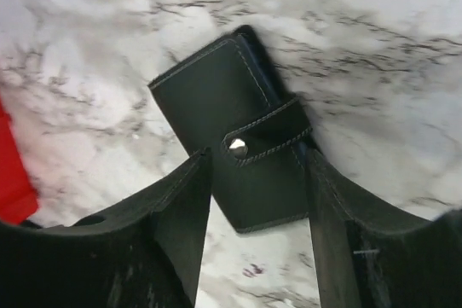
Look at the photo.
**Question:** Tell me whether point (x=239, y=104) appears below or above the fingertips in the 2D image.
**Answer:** Above.

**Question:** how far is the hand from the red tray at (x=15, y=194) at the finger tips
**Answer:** ~32.6 centimeters.

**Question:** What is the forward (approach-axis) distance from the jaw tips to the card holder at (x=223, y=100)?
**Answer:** ~3.6 centimeters.

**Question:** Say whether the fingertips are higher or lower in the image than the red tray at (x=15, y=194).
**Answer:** Higher.

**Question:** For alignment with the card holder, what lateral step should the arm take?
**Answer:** 1.9 centimeters to the left.

